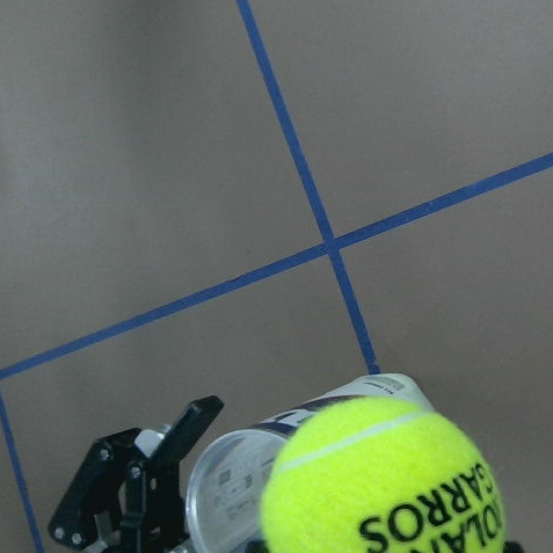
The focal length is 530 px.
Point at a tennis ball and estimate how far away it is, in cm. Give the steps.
Pixel: (377, 477)
Endpoints: (271, 475), (492, 475)
Apparent size = 492 - 271 = 221 px
True size ≈ 5.7 cm
Distance = focal length * true size / apparent size = 530 * 5.7 / 221 = 13.7 cm
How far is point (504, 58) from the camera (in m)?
0.402
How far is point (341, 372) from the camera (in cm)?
44.4
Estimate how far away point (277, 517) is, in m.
0.131
